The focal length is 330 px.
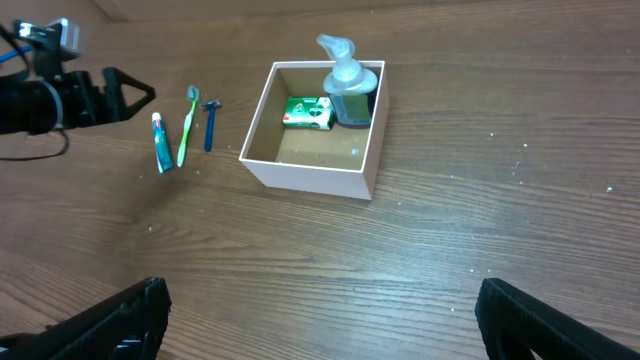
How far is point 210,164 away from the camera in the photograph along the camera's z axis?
2.030 ft

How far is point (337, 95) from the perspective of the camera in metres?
0.487

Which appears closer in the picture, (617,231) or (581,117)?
(617,231)

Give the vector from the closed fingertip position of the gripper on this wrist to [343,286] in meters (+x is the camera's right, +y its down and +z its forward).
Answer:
(0.038, 0.119, 0.366)

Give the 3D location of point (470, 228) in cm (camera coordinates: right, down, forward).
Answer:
(21.3, 7.0, 44.8)

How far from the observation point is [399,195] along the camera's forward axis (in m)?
0.496

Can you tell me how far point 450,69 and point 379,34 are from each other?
166mm

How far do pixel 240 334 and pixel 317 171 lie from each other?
0.865 feet

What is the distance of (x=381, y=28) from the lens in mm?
653

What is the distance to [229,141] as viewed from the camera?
0.631 metres

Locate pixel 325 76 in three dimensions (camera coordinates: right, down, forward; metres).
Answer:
(0.014, -0.169, 0.538)

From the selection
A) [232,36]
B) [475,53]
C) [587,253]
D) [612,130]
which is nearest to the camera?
[587,253]

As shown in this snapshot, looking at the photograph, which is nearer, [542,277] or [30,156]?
[542,277]

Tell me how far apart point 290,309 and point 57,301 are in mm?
447

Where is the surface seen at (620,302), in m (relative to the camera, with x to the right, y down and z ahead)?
(0.350, 0.143, 0.371)

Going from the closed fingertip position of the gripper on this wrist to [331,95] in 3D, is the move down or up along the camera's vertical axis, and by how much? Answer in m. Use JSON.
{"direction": "up", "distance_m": 0.161}

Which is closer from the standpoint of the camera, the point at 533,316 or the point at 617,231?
the point at 533,316

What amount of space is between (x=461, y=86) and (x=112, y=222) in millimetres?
689

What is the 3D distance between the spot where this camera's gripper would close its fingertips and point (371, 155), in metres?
0.377

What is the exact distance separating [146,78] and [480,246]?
2.638 ft

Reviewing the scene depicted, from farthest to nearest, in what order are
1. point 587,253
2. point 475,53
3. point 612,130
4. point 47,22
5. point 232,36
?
point 47,22 > point 232,36 > point 475,53 > point 612,130 > point 587,253

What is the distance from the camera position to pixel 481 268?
0.423 meters

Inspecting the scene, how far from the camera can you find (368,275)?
1.502 feet

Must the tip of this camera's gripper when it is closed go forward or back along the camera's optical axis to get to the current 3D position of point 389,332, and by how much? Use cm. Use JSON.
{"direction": "forward", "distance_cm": 32.6}

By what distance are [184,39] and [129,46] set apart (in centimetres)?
18.2

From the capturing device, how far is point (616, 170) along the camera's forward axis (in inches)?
16.89

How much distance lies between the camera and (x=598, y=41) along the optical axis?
0.514 meters
